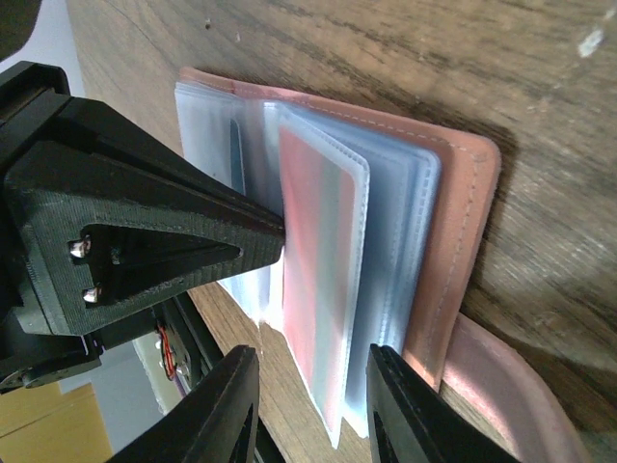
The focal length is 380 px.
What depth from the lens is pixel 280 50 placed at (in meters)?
0.12

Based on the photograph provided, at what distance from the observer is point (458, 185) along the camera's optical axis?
76 mm

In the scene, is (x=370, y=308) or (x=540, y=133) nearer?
(x=540, y=133)

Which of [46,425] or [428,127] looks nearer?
[428,127]

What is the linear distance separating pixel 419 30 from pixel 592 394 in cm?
7.9

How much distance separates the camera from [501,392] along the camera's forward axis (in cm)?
8.0

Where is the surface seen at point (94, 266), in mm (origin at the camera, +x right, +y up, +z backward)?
(-66, -11, -116)

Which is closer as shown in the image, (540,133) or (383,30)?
(540,133)

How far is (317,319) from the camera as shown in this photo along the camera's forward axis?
11.5 centimetres

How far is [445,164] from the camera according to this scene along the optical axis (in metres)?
0.08

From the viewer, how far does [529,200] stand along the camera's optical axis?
0.227 ft

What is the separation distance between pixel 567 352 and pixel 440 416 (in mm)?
31

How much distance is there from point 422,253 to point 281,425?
174 mm

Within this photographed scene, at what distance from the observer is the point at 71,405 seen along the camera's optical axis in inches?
123.49

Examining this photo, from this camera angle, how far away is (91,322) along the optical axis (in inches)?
4.98

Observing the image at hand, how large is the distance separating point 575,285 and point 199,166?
5.73 inches

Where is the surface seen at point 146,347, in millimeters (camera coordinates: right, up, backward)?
(-294, -213, -685)

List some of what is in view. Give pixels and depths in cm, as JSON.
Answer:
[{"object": "pocket", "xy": [307, 251], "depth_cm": 11.5}, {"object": "holder", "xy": [464, 222], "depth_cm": 7.8}]
